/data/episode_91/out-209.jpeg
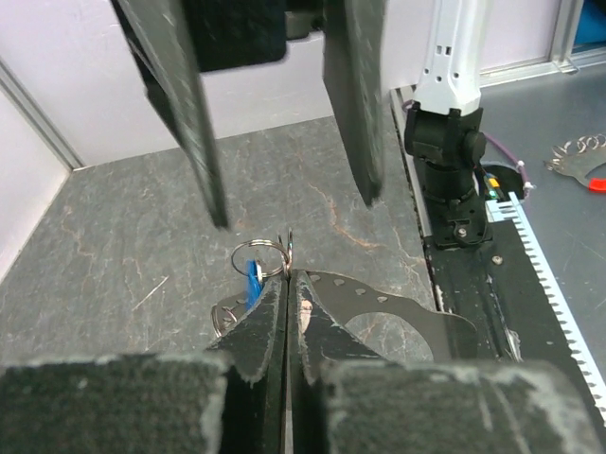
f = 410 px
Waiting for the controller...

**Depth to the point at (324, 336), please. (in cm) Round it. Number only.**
9

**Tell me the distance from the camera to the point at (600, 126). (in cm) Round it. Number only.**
60

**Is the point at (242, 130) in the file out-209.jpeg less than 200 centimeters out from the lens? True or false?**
true

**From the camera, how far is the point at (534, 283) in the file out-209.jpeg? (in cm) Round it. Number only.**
46

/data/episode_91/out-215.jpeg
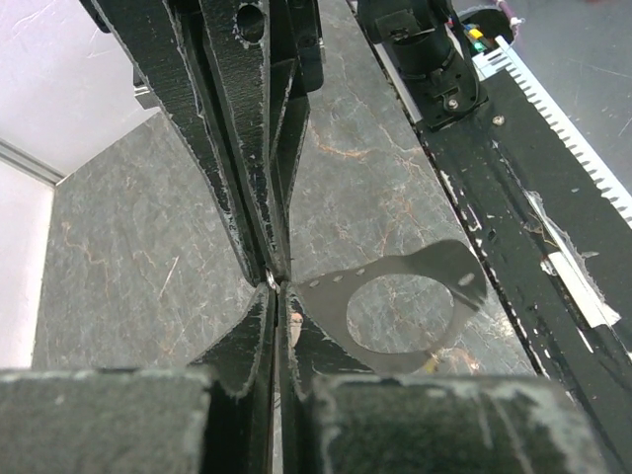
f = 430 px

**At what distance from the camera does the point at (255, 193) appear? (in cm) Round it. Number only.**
13

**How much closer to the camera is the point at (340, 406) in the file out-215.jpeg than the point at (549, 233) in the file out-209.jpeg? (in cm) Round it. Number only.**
47

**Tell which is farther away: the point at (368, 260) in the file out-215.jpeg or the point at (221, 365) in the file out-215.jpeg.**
point at (368, 260) in the file out-215.jpeg

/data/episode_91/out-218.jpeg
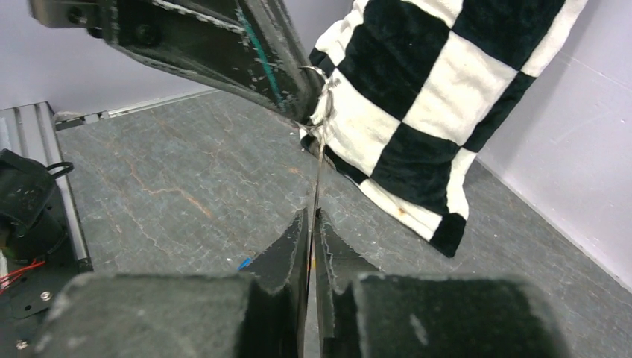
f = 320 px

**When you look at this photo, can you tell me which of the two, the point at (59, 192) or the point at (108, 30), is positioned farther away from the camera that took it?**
point at (59, 192)

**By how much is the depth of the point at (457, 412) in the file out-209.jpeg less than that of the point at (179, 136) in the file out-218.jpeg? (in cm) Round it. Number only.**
57

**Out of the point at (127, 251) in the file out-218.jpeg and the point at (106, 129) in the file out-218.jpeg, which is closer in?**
point at (127, 251) in the file out-218.jpeg

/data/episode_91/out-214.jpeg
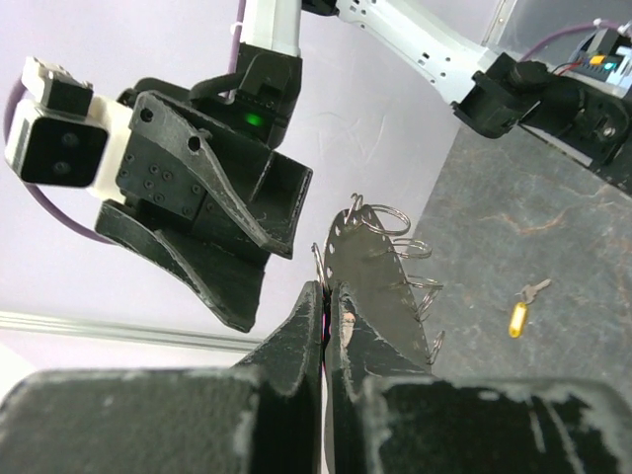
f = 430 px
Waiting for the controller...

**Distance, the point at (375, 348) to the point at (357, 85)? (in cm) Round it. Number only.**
76

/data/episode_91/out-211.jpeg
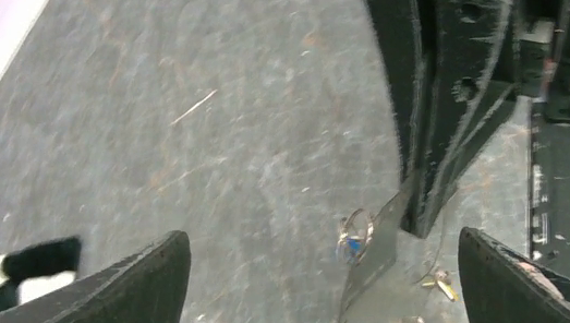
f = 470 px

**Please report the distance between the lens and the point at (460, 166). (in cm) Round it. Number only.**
21

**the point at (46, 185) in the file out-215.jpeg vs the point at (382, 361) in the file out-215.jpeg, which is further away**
point at (46, 185) in the file out-215.jpeg

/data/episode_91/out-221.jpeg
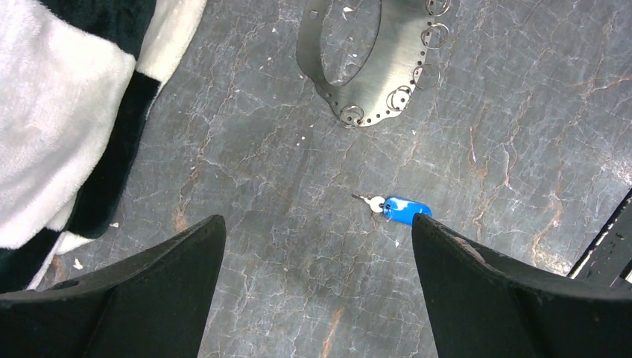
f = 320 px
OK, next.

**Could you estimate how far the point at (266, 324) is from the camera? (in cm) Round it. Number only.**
30

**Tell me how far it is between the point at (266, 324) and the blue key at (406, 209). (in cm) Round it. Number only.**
17

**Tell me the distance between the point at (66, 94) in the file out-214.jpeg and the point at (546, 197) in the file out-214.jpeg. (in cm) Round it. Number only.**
54

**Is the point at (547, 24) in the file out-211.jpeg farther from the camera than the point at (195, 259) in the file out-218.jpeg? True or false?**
false

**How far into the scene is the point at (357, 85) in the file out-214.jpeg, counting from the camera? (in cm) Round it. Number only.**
78

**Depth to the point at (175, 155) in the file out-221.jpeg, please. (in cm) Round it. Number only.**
29

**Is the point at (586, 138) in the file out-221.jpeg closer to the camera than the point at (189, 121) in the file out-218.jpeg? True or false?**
true

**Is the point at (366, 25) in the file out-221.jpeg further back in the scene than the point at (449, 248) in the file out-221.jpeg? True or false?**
true

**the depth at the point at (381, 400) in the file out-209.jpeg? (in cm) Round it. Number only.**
3

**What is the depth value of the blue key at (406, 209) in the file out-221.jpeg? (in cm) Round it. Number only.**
30

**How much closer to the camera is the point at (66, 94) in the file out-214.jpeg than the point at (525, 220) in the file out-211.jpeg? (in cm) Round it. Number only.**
19

